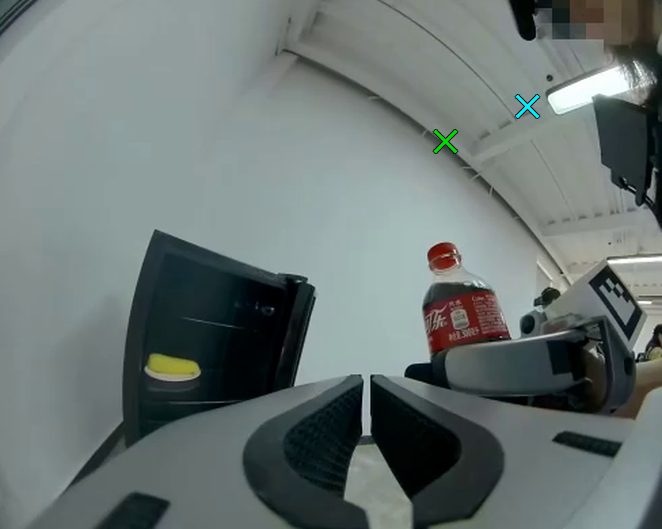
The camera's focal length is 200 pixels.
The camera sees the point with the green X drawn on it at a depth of 5 feet.
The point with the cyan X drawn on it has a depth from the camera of 3 feet.
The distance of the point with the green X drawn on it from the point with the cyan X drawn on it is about 3 feet.
